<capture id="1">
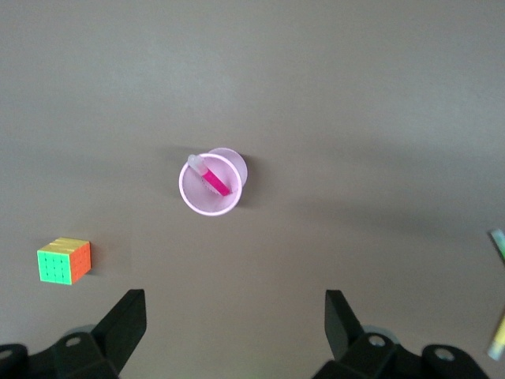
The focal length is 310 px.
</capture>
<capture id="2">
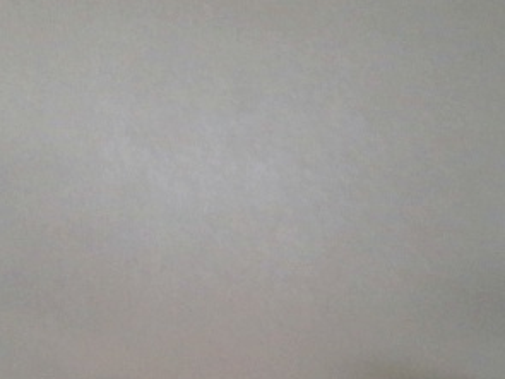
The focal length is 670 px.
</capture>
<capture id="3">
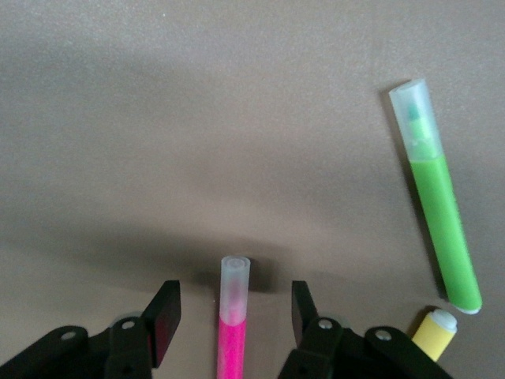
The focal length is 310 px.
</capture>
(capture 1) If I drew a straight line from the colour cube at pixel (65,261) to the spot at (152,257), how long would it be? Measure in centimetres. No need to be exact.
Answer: Measured point to point, the colour cube at pixel (65,261) and the spot at (152,257) are 14cm apart.
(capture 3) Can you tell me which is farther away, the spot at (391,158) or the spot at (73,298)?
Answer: As for the spot at (391,158) and the spot at (73,298), the farther away is the spot at (73,298).
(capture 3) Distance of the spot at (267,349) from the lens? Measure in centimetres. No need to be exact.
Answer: The estimated depth of the spot at (267,349) from the camera is 19cm.
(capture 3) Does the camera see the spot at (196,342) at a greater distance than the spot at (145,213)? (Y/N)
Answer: Y
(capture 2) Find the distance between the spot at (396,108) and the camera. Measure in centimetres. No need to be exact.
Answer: The range from the camera to the spot at (396,108) is 39cm.
